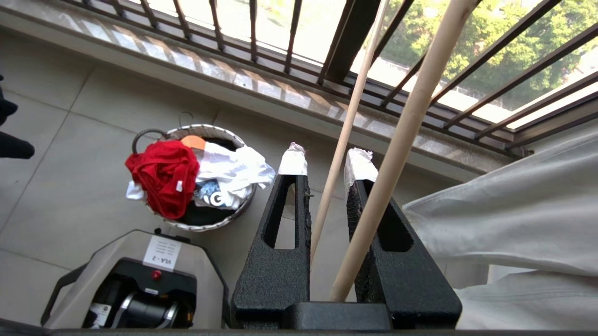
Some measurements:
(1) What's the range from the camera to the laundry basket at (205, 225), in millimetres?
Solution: roughly 971 millimetres
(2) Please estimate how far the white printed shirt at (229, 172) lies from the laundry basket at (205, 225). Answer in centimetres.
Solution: roughly 18.3 centimetres
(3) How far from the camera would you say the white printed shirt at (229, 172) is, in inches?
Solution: roughly 38.4 inches
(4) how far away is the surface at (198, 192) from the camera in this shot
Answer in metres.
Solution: roughly 0.958 metres
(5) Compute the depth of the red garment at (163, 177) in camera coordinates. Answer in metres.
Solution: roughly 0.909 metres
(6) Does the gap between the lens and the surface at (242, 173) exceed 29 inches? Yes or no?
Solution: yes
